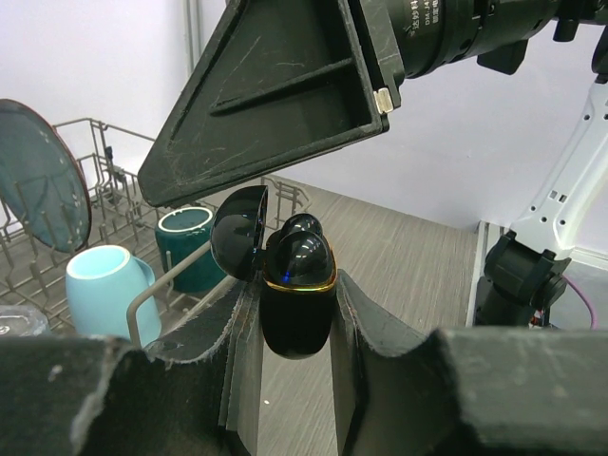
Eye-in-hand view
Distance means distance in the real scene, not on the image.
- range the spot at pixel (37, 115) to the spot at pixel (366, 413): 51.8 centimetres
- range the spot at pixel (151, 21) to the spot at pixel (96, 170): 33.2 centimetres
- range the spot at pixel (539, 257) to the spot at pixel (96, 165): 72.4 centimetres
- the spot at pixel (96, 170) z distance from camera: 68.7 centimetres
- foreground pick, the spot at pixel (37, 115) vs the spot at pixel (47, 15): The spot at pixel (37, 115)
